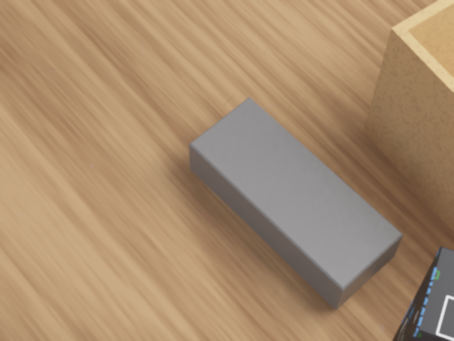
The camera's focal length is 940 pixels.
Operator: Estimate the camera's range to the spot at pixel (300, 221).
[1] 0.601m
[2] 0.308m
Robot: 1
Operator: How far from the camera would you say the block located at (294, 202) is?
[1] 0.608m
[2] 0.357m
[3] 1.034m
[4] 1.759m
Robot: 1
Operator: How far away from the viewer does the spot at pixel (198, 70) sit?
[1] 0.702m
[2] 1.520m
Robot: 1
